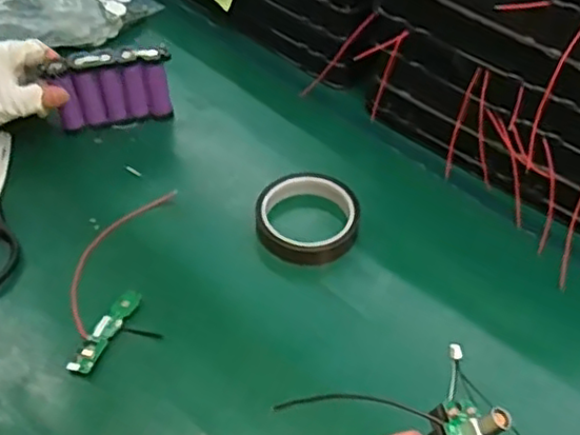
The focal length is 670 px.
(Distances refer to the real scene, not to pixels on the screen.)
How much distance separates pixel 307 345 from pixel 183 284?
0.121 m

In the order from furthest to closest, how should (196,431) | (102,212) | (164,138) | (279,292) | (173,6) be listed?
(173,6) > (164,138) > (102,212) > (279,292) > (196,431)

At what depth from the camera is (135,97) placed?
27.00 inches

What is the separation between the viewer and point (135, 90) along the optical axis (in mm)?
679

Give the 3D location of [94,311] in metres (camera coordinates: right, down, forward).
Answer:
(-0.158, 0.076, 0.543)

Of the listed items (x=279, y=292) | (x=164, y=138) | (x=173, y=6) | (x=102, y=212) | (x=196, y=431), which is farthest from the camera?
(x=173, y=6)

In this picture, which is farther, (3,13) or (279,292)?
(3,13)

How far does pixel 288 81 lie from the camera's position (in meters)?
0.782

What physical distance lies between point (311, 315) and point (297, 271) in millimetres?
53

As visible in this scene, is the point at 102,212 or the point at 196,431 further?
the point at 102,212

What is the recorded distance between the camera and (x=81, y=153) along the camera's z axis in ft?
2.216

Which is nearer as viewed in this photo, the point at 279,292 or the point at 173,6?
the point at 279,292

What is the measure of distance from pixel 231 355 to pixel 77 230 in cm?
19.2

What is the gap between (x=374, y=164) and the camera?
0.687m

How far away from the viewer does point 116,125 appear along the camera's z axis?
703 millimetres

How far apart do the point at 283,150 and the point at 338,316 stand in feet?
0.727

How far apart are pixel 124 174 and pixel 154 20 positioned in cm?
25.6

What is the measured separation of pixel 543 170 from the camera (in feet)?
1.985

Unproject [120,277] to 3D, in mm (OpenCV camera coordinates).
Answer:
(-142, 51, 567)

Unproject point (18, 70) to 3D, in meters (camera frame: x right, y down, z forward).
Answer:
(-0.252, -0.135, 0.643)

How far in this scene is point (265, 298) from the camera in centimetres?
56.0

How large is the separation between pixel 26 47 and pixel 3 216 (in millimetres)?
159

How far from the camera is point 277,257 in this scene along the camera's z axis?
596 mm
